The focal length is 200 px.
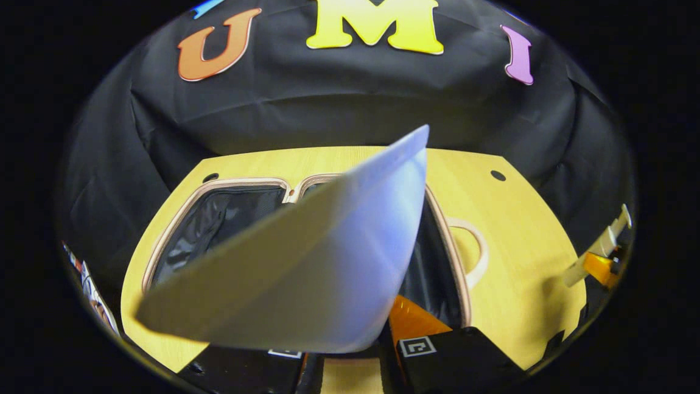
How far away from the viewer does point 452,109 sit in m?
0.451

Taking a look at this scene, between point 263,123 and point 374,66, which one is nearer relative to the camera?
point 374,66

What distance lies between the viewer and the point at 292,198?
0.929 ft

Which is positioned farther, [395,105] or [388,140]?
[388,140]

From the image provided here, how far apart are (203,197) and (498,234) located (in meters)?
0.601

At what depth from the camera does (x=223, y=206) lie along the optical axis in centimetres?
29.6

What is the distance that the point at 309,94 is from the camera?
16.97 inches

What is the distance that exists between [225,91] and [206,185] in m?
0.335

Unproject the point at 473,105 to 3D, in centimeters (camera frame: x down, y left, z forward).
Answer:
(-31.9, -36.3, 43.0)

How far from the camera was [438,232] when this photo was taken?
0.757 ft

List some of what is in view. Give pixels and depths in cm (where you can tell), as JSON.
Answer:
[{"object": "suitcase handle", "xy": [474, 254], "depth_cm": 27.3}, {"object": "pump bottle", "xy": [599, 251]}, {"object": "yellow table", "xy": [514, 230], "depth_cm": 30.5}]

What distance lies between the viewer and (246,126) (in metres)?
0.478

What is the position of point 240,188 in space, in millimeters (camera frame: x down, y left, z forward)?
(-21, 205, 319)

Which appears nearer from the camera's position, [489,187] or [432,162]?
[489,187]

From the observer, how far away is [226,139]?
0.497 metres

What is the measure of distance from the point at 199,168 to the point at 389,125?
24.58 inches

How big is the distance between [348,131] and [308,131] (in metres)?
0.112

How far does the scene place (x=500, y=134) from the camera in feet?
1.594
